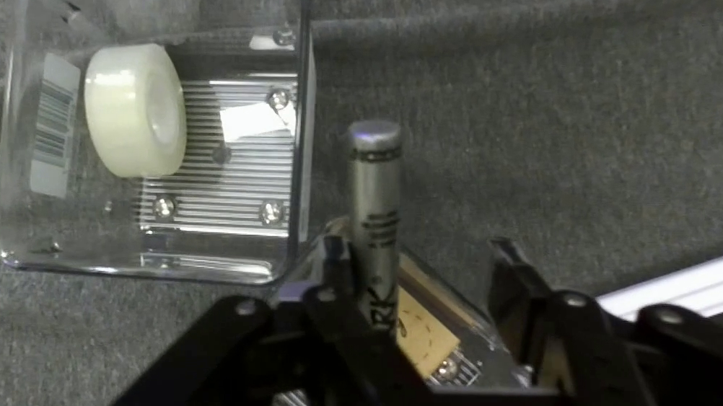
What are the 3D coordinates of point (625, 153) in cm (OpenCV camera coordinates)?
(11.8, -2.2, 24.8)

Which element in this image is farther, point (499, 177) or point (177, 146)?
point (499, 177)

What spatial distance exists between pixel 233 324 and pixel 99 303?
0.164 meters

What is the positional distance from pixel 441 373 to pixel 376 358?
0.462ft

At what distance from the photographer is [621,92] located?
0.818 feet

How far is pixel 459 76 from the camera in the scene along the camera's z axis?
0.249 meters

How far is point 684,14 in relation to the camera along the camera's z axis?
25.2 cm

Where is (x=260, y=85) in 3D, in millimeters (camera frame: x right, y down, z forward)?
(-47, -55, 245)

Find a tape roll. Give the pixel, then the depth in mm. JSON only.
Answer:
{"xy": [136, 111], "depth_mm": 195}

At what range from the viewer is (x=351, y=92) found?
0.248 m

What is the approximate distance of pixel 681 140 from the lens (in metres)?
0.249

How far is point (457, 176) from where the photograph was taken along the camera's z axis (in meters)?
0.246

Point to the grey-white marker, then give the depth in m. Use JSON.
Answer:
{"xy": [377, 190], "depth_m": 0.145}

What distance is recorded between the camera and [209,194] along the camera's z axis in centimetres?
24.3

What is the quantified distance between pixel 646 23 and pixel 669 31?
0.44 inches

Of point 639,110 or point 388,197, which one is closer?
point 388,197

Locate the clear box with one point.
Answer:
[453, 298]

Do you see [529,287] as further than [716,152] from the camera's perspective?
No

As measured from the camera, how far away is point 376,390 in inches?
3.41
